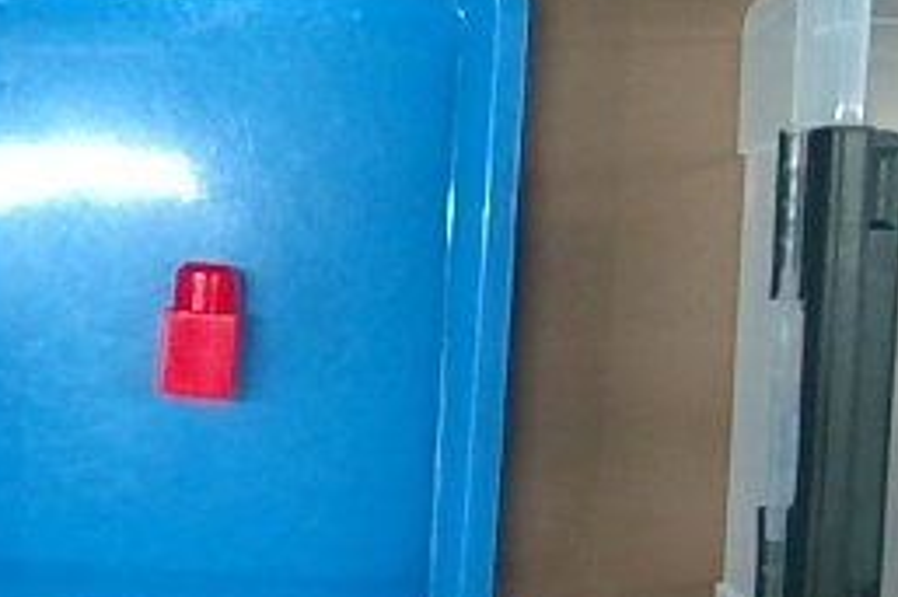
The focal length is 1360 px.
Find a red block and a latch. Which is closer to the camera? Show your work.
Red block: pixel (204, 333), depth: about 56.2 cm
Latch: pixel (836, 396), depth: about 42.6 cm
Compare the depths: 42.6 < 56.2
Answer: latch
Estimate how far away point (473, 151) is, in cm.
57.3
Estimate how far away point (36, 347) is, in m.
0.596
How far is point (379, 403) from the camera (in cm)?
59.9
